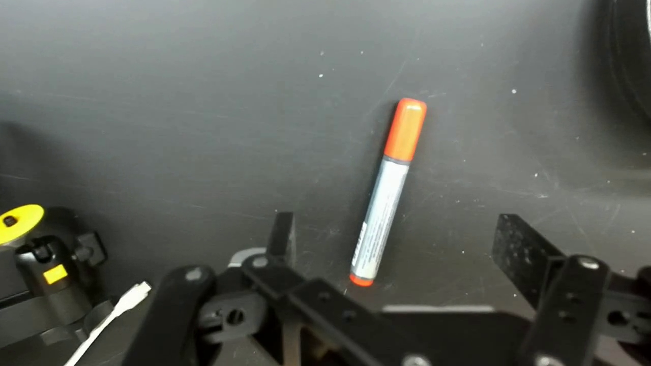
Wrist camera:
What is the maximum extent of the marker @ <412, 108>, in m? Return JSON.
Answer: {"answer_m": 0.130}
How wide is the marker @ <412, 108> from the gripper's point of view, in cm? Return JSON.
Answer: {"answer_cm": 1.7}
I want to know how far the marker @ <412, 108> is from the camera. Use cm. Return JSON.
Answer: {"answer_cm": 22.4}
